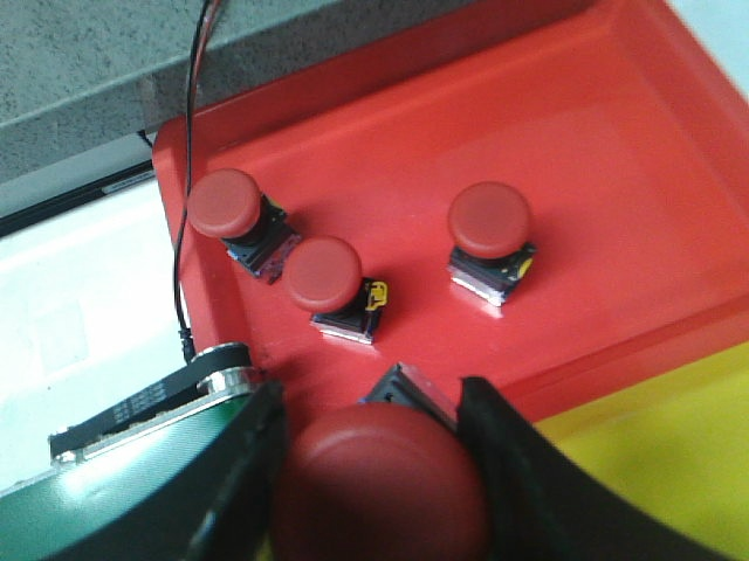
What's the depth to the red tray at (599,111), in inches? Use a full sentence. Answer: The red tray at (599,111) sits 14.0in from the camera.
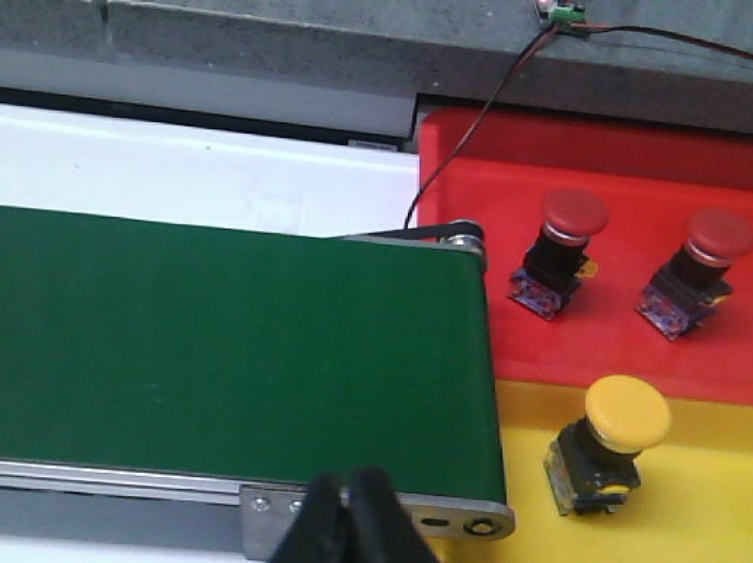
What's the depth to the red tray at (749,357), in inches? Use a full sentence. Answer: The red tray at (749,357) sits 17.5in from the camera.
